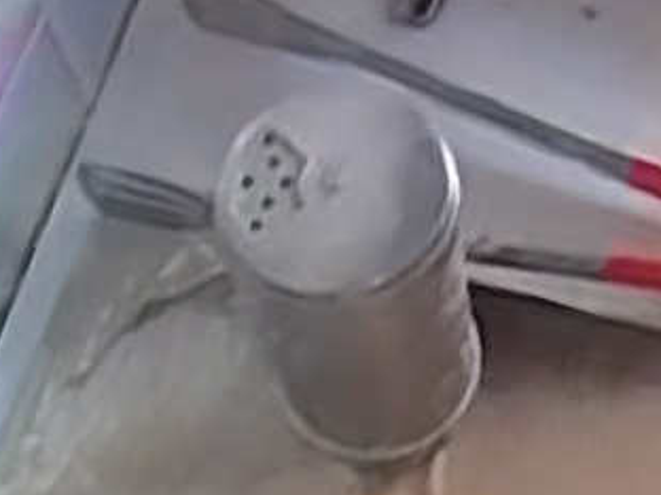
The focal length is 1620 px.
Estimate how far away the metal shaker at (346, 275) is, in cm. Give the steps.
Opposite edges: (346, 87), (346, 458)
Physical size ≈ 13.0 cm
Size in pixels = 458 − 87 = 371 px
Depth = focal length × physical size / size in pixels = 1620 × 13.0 / 371 = 56.8 cm
